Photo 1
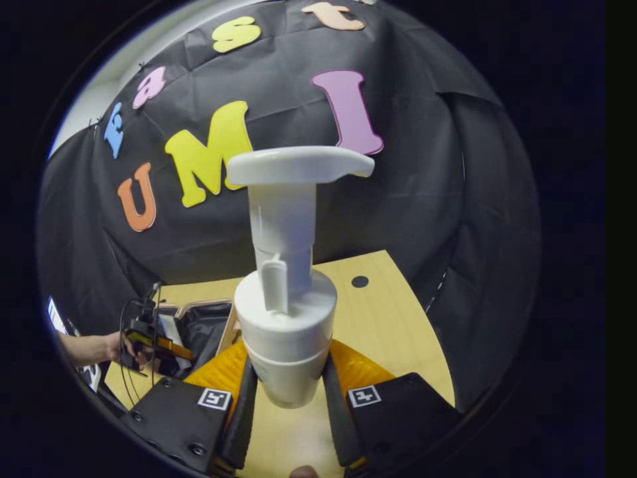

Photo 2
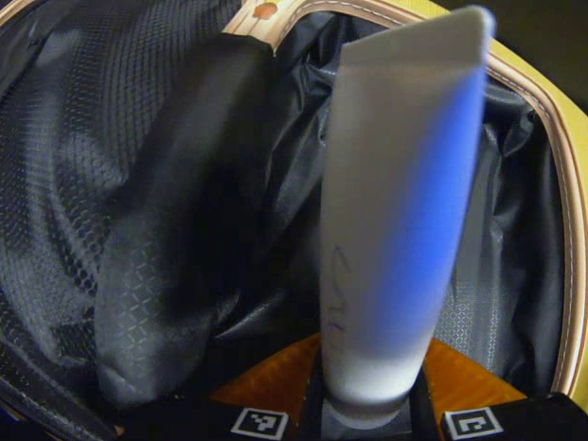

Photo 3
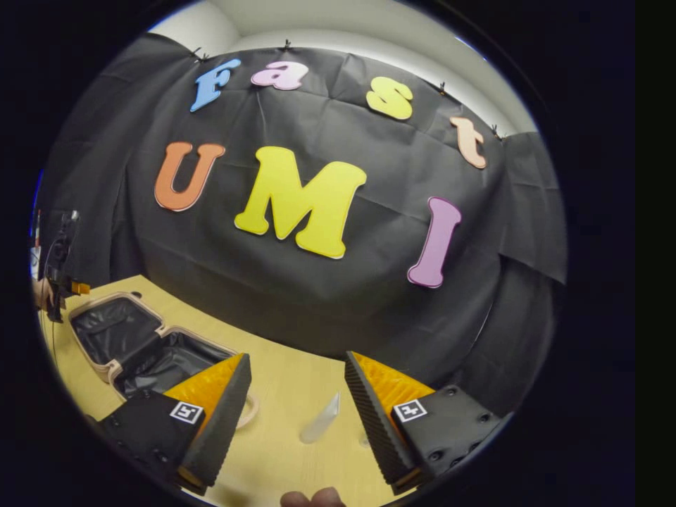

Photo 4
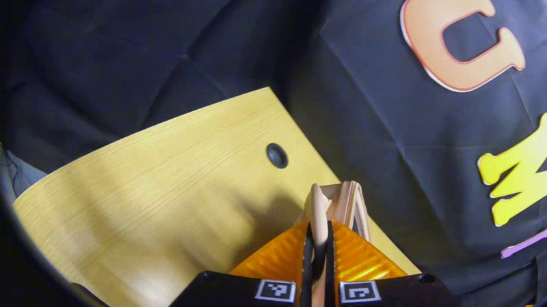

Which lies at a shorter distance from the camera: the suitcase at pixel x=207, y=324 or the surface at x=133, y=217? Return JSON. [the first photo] {"result": "suitcase at pixel x=207, y=324"}
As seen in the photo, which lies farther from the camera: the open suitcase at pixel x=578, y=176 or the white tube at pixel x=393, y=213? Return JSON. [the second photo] {"result": "open suitcase"}
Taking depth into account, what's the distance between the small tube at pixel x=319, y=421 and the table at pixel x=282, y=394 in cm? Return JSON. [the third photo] {"result_cm": 21.0}
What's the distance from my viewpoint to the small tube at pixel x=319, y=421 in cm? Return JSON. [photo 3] {"result_cm": 27.5}
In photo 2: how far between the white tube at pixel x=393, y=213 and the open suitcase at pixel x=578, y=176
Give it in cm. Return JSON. {"result_cm": 18.4}
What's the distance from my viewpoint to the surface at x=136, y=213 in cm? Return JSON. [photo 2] {"result_cm": 9.6}
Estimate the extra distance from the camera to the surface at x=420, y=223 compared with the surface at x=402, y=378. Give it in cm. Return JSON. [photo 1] {"result_cm": 59.1}
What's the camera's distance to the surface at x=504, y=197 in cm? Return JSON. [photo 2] {"result_cm": 18.7}
